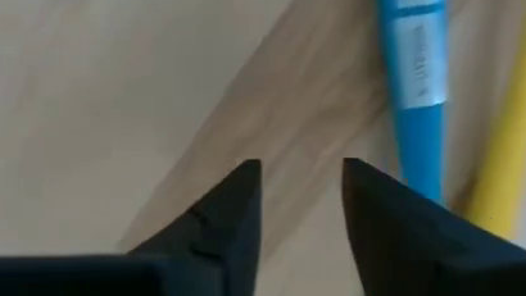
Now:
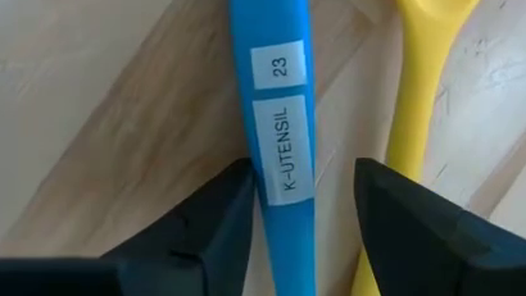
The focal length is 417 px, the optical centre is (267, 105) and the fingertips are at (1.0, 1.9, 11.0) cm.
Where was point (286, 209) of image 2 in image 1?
[417, 112]
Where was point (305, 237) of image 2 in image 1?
[435, 138]
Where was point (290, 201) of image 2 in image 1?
[422, 105]
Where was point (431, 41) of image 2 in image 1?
out of view
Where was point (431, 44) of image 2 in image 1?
out of view
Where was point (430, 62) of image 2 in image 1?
out of view
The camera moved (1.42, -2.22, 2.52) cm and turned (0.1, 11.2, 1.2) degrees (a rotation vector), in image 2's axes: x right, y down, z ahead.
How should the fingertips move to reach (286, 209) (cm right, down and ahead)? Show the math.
Same point in image 1: (417, 112)
Lens distortion: small
With the camera's turn undone = (417, 112) rotated by (-0.1, -11.2, -1.2) degrees = (330, 110)
Disparity in y = 110 − 209 = -99 px
Pixels from centre = 110 − 105 = 5 px
Depth = (focal length × move down − pixels from centre × move ahead) ÷ disparity = (417 × (-2.22) − 5 × 2.52) ÷ (-99) = (-925.74 − 12.6) ÷ (-99) = -938.34 ÷ (-99) = 9.5 cm
Right of the camera = (x − centre x) × depth ÷ focal length = (286 − 267) × 9.5 ÷ 417 = 0.4 cm
Down from the camera = (y − centre y) × depth ÷ focal length = (209 − 105) × 9.5 ÷ 417 = 2.4 cm
From the fingertips = (right, down, depth) − fingertips = (0.4, 2.4, 9.5) − (1.0, 1.9, 11.0) = (-0.6, 0.5, -1.5) cm
Between the fingers? yes
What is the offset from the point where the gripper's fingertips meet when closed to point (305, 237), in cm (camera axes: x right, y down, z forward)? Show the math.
Same point in image 1: (435, 138)
Lens distortion: small
With the camera's turn undone = (435, 138) rotated by (-0.1, -11.2, -1.2) degrees = (347, 134)
Disparity in y = 134 − 237 = -103 px
Pixels from centre = 134 − 105 = 29 px
Depth = (focal length × move down − pixels from centre × move ahead) ÷ disparity = (417 × (-2.22) − 29 × 2.52) ÷ (-103) = (-925.74 − 73.08) ÷ (-103) = -998.82 ÷ (-103) = 9.7 cm
Right of the camera = (x − centre x) × depth ÷ focal length = (305 − 267) × 9.7 ÷ 417 = 0.9 cm
Down from the camera = (y − centre y) × depth ÷ focal length = (237 − 105) × 9.7 ÷ 417 = 3.1 cm
From the fingertips = (right, down, depth) − fingertips = (0.9, 3.1, 9.7) − (1.0, 1.9, 11.0) = (-0.1, 1.2, -1.3) cm
Between the fingers? yes
